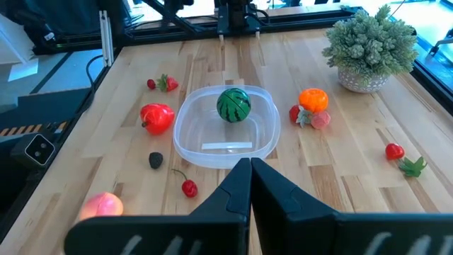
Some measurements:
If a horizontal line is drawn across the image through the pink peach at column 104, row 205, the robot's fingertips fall above it.
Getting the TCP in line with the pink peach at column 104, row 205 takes 181mm to the left and 148mm down.
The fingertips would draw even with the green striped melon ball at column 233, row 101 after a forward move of 284mm.
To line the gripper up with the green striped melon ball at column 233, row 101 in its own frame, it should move 7mm to the left and 38mm down.
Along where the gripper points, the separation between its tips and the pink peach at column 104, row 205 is 154mm.
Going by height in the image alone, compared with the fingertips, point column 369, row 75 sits higher.
